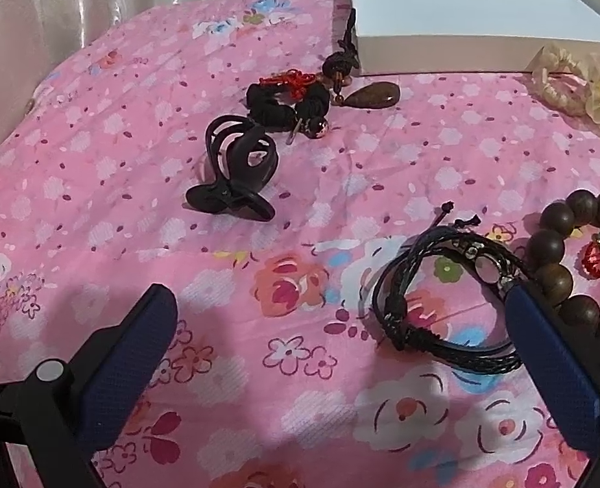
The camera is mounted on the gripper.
In camera coordinates, the point at 451,97 has a depth of 26.1 centimeters.
The picture puts the point at 322,327 at a depth of 17.0 centimeters.
In camera coordinates, the point at 263,80 has a depth of 26.5 centimeters.
Between the point at 287,191 and the point at 194,378, the one more in the foreground is the point at 194,378.
The estimated distance from the point at 451,97 to the point at 322,327 is 19.5 centimeters.
The 3D distance between the point at 463,119 and the point at 263,80 comes to 14.2 centimeters.
